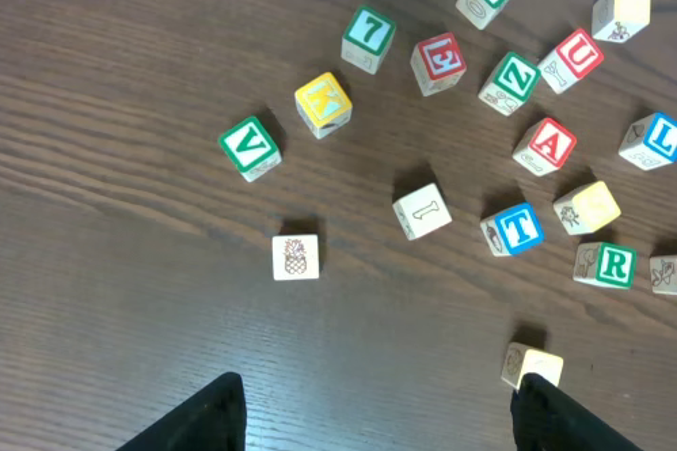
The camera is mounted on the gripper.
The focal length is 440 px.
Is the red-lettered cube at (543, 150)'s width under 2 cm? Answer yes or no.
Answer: No.
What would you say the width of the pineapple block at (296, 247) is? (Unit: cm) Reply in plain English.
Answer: To fit around the pineapple block at (296, 247), the fingers should spread 3.0 cm.
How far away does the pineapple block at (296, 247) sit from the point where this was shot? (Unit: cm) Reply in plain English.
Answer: The estimated depth of the pineapple block at (296, 247) from the camera is 29.9 cm.
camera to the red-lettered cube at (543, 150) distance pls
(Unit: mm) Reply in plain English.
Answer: The range from the camera to the red-lettered cube at (543, 150) is 324 mm.
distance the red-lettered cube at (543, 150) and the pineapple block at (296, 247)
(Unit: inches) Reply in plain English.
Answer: The estimated distance from the pineapple block at (296, 247) to the red-lettered cube at (543, 150) is 7.6 in.
